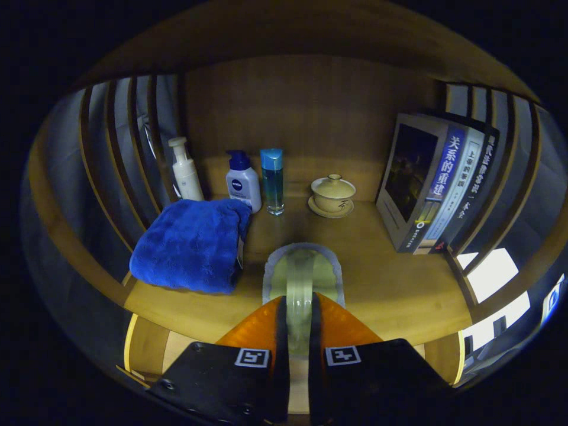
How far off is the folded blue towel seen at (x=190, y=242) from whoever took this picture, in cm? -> It's about 23.7 centimetres away.
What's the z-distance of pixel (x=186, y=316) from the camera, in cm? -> The camera is 19.1 centimetres from pixel (x=186, y=316).
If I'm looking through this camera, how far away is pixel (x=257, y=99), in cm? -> I'd say 31.0 centimetres.
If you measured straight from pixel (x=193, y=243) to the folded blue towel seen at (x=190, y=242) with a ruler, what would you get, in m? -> ~0.005 metres
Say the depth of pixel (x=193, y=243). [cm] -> The camera is 23.6 centimetres from pixel (x=193, y=243).
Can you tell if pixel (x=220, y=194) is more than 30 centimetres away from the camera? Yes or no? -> Yes.
